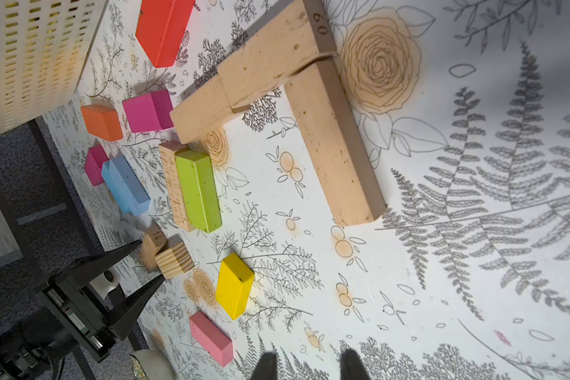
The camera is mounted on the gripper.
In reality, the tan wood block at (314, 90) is three centimetres wide.
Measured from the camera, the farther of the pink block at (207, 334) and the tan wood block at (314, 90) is the pink block.
